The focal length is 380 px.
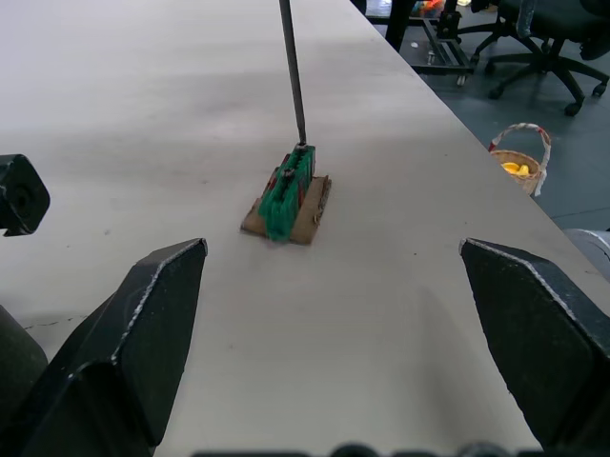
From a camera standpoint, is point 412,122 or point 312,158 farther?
point 412,122

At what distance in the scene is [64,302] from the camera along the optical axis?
118 millimetres

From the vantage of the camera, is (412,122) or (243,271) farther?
(412,122)

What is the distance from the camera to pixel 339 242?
0.139m

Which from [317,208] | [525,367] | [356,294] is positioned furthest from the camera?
[317,208]

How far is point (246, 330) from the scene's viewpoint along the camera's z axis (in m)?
0.111

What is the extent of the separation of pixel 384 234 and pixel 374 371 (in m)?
0.055

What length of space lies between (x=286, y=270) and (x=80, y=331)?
74 millimetres

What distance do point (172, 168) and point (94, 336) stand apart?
0.411 ft

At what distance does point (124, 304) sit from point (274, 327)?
0.054 m

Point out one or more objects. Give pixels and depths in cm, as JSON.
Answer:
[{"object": "small green block", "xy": [286, 187], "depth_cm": 14.1}]

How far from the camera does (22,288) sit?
0.122 m

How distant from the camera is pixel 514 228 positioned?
0.463 ft

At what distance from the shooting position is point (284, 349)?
0.106 m

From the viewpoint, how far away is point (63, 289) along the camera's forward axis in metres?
0.122

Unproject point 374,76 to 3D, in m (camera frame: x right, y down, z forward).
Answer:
(0.048, -0.101, 0.253)

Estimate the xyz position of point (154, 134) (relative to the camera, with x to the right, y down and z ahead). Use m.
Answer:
(-0.077, -0.048, 0.196)

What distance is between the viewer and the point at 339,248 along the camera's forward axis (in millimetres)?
136
